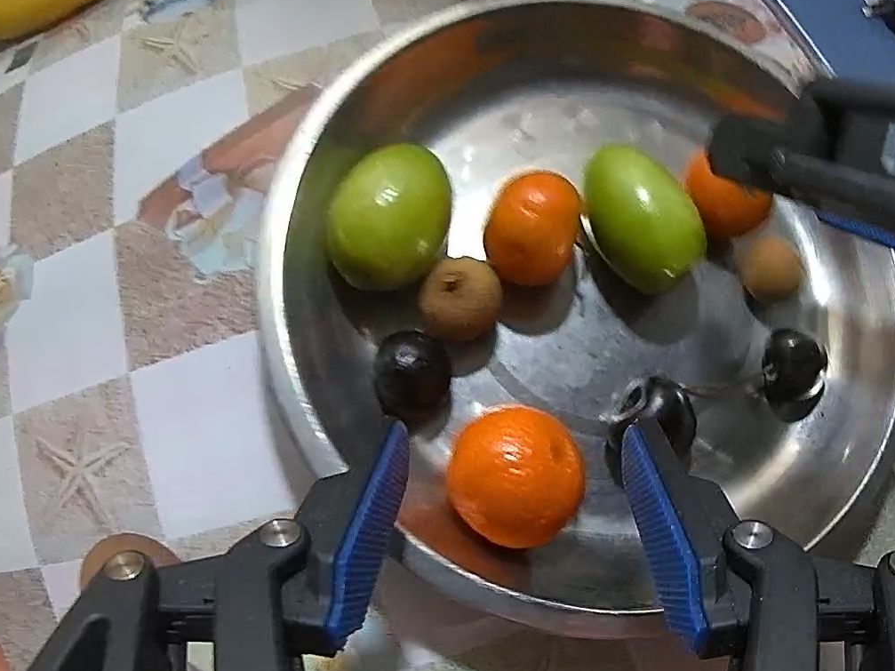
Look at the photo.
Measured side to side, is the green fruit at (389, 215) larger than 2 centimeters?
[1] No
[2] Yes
2
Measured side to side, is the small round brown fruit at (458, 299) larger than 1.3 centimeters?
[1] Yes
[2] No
1
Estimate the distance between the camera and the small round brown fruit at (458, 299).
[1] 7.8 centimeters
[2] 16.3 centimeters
2
